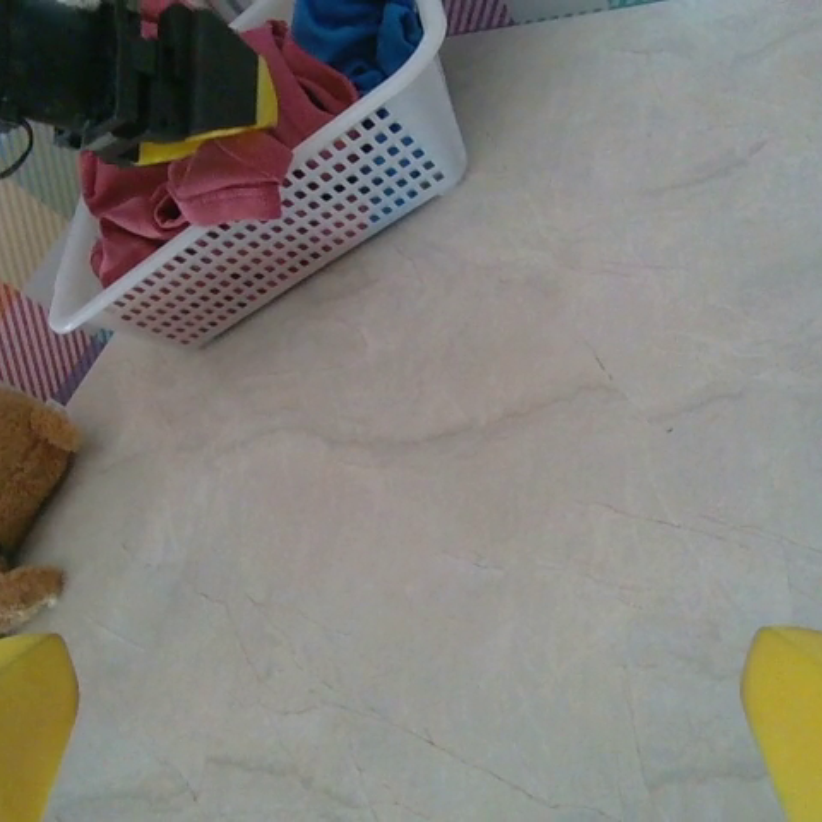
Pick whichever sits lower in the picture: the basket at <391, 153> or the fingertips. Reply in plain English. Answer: In the picture, the fingertips appear lower than the basket at <391, 153>.
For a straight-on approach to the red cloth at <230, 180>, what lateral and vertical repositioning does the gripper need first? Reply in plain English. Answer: Just 95 millimetres left and 24 millimetres up.
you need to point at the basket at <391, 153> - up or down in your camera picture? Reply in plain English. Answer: Direction: up.
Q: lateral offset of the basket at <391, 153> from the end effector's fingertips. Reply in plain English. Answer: I'd say 6 millimetres left.
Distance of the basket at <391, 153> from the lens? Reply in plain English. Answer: I'd say 407 millimetres.
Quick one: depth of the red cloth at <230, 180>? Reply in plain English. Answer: About 372 millimetres.
